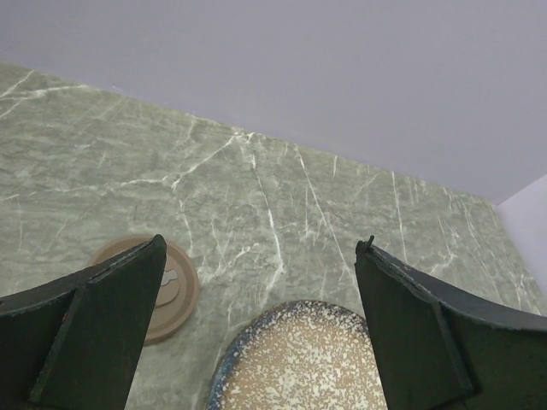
Question: Euclidean distance, fingertips → the round tan lid located at <179, 289>? No need to be exact. Spell it out.
Answer: Twenty-four centimetres

Question: how far in front of the tool tip is the speckled round plate located at <302, 356>, along the approach
No need to be exact. Spell it out.
Answer: Three centimetres

